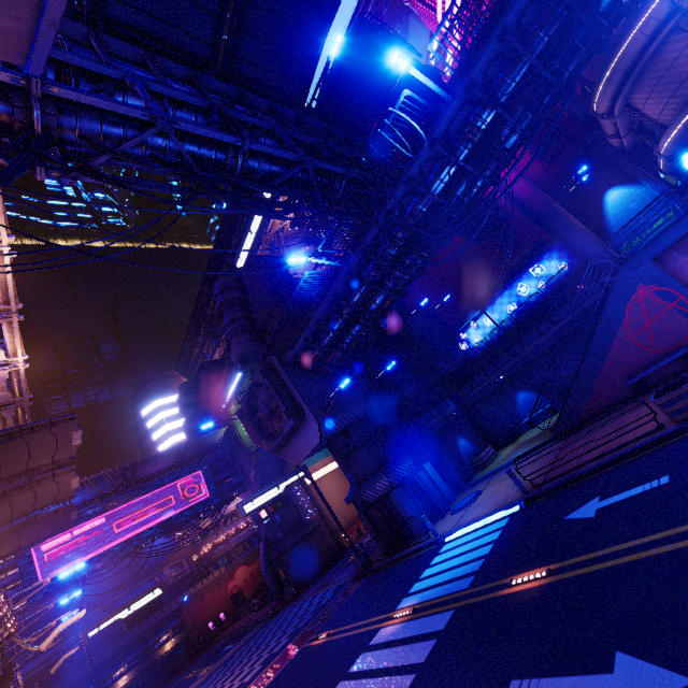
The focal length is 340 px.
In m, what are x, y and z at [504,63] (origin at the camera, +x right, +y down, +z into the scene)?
(5.64, -9.83, 12.08)

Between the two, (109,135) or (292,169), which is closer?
(109,135)

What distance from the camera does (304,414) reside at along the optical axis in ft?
65.7

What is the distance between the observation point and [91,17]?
1023 centimetres

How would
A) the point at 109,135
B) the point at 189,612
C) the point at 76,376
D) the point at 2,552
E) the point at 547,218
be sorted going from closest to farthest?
the point at 109,135 → the point at 2,552 → the point at 547,218 → the point at 189,612 → the point at 76,376

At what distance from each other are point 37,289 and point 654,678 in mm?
94952

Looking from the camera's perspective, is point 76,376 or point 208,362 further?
point 76,376

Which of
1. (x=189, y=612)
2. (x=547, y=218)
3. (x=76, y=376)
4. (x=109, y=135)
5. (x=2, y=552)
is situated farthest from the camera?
(x=76, y=376)

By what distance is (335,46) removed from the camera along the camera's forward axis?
594 inches

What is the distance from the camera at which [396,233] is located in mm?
15633

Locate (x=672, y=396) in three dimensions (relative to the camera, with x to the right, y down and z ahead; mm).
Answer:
(9517, 1511, 9969)

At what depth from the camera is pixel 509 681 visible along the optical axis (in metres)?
6.11

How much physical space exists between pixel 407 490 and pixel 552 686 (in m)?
14.8

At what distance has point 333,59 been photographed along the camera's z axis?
36750 millimetres

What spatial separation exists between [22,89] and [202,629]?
56.9 metres

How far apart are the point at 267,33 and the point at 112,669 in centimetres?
5923

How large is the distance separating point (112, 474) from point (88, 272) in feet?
223

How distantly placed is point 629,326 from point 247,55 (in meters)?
19.4

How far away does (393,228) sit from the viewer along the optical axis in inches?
622

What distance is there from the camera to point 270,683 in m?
14.7

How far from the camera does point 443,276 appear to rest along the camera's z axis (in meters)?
34.7

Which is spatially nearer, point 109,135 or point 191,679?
point 109,135

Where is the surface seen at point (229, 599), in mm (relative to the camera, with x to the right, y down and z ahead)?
(-15767, 35161, 47375)
